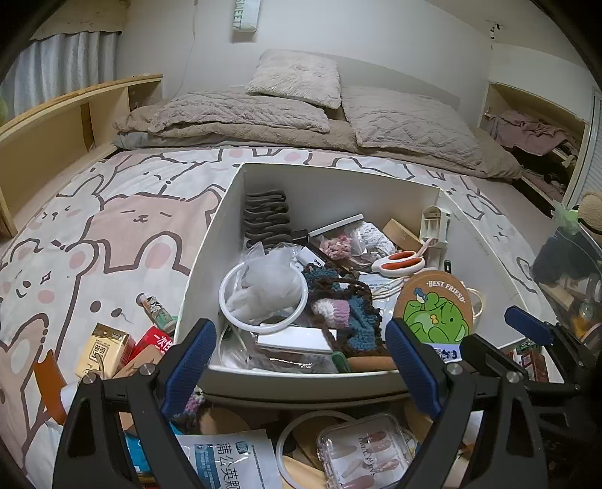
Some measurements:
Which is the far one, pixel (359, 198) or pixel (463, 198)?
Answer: I'd go with pixel (463, 198).
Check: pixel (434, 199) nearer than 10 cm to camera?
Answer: No.
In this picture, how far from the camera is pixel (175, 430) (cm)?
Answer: Approximately 12.6 cm.
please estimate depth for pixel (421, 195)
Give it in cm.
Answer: The camera is 31.3 cm from pixel (421, 195).
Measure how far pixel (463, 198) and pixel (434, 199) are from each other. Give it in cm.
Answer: The distance is about 41.7 cm.
